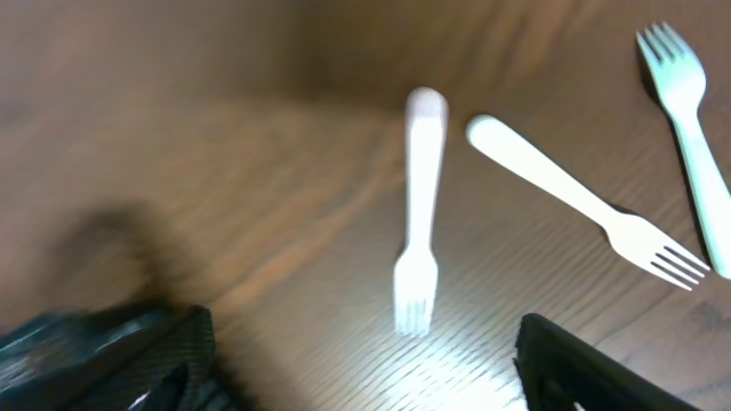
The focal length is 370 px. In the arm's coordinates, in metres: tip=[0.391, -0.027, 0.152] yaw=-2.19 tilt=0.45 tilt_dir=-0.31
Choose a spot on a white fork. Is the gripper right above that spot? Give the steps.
White fork: at (415, 270)
Spot straight below the gripper: (397, 255)
Gap right in the picture ≈ 0.012 m
Gap up in the picture ≈ -0.010 m
Picture right, in the arm's axes = (cos(yaw), sin(yaw)) = (cos(-2.19), sin(-2.19)) = (-0.580, -0.814)
Picture up, in the arm's axes = (-sin(yaw), cos(yaw)) = (0.814, -0.580)
Move = gap right × picture right + gap up × picture up = 0.012 × (-0.580, -0.814) + (-0.010) × (0.814, -0.580) = (-0.015, -0.004) m
Goal = tip + move = (0.391, -0.027) + (-0.015, -0.004) = (0.376, -0.031) m
Length of the move = √((-0.015)² + (-0.004)²) = 0.016 m
Lined up (within 0.02 m)? 0.016 < 0.02, so yes
